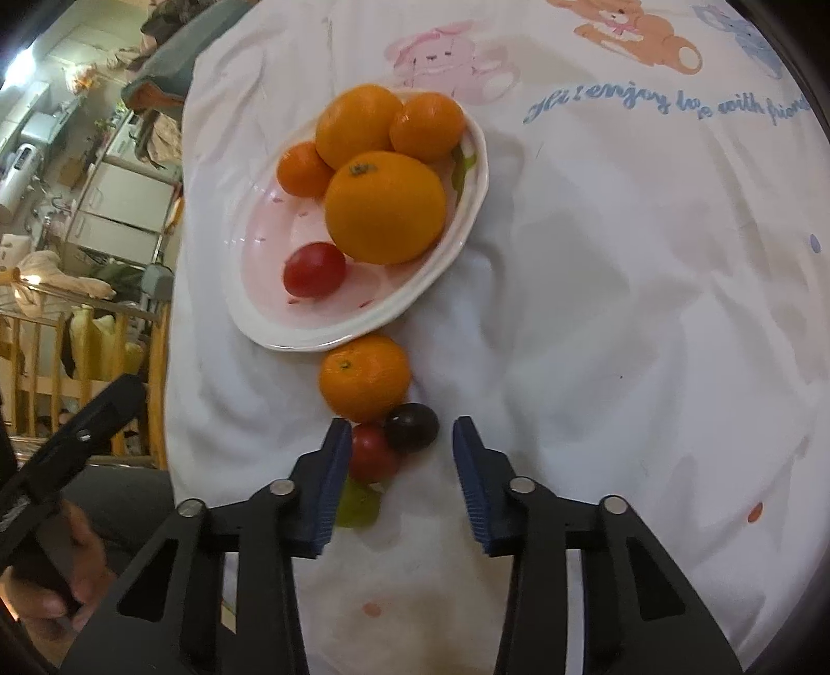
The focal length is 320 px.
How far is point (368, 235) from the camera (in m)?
0.139
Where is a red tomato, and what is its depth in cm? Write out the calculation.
Location: (315, 270)
Opposite edges: (314, 242), (314, 298)
Apparent size = 298 - 242 = 56 px
Actual size ≈ 3.3 cm
Depth = focal length × actual size / apparent size = 320 × 3.3 / 56 = 18.9 cm
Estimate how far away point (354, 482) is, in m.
0.146
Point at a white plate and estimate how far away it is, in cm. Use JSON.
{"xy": [272, 224], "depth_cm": 22.4}
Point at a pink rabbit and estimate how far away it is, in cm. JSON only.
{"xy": [482, 78], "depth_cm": 15.3}
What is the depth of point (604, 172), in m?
0.109
